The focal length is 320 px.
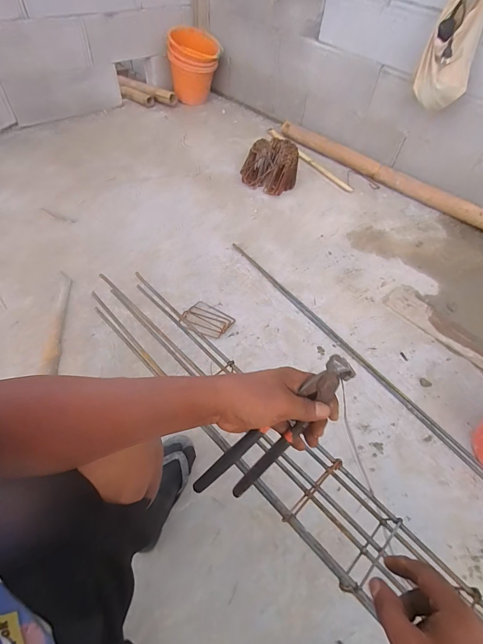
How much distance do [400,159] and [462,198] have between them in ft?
1.264

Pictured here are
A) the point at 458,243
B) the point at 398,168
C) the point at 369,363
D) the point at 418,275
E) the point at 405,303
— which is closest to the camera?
the point at 369,363

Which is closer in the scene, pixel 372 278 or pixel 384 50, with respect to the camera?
pixel 372 278

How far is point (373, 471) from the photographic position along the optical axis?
844 mm

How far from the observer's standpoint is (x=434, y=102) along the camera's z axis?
1454 mm

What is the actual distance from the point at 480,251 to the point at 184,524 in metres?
1.684

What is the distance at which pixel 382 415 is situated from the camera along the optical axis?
0.943 m

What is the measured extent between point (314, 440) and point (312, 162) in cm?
191.9

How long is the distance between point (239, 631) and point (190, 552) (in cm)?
17.6

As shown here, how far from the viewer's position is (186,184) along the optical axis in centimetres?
188.4

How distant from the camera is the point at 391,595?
10.27 inches

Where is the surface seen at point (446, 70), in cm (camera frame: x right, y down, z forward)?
(81.8, -99.9, 131.2)

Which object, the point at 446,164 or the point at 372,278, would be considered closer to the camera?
the point at 372,278

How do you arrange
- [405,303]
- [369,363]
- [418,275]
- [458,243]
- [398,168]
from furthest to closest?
[398,168]
[458,243]
[418,275]
[405,303]
[369,363]

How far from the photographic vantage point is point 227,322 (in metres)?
1.135

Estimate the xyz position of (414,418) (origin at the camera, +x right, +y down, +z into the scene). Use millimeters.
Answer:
(520, 289, 949)

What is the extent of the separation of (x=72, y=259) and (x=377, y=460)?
134.7cm

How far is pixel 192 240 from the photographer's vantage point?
1.434 meters

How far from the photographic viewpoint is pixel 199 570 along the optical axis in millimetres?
706

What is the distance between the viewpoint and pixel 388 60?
5.243 feet

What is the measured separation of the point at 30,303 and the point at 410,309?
1.413 meters

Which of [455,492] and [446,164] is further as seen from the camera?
[446,164]

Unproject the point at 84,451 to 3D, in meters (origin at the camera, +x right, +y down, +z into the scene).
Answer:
(-0.152, 0.126, 0.311)
